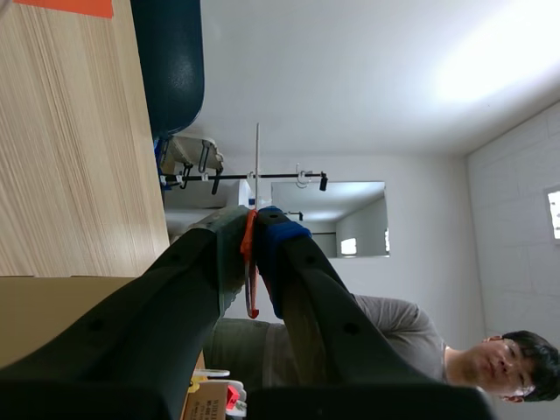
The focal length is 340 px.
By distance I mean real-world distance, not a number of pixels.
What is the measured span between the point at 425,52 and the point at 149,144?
1364mm

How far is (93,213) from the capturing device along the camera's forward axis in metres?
0.343

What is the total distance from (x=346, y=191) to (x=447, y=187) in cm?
77.9

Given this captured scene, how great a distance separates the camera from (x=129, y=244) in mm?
430

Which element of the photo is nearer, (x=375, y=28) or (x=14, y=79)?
(x=14, y=79)

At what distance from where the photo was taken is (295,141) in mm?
2375

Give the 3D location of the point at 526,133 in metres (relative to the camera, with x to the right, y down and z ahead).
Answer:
(1.482, -0.460, 2.074)

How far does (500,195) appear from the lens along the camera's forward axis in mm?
2315

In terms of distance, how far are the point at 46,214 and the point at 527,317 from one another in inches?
103.60

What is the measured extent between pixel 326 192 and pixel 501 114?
132.2 centimetres

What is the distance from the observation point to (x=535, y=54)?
1.461 metres

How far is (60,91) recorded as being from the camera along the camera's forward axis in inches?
11.44

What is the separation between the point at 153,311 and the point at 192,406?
0.736m

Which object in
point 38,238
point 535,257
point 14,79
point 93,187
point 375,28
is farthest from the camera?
point 535,257

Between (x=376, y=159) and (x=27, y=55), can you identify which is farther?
(x=376, y=159)

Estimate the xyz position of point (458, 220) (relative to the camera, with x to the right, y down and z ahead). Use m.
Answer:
(1.344, 0.099, 2.630)

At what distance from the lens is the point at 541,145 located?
1967mm

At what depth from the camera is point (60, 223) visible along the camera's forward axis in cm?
28.8

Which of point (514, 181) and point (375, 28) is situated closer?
point (375, 28)

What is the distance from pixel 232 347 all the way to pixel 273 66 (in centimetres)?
117.8

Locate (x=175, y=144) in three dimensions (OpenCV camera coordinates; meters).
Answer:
(-0.683, -0.395, 2.124)

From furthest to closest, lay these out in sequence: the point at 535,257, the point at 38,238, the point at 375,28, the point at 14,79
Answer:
1. the point at 535,257
2. the point at 375,28
3. the point at 38,238
4. the point at 14,79

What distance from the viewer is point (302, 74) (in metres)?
1.602
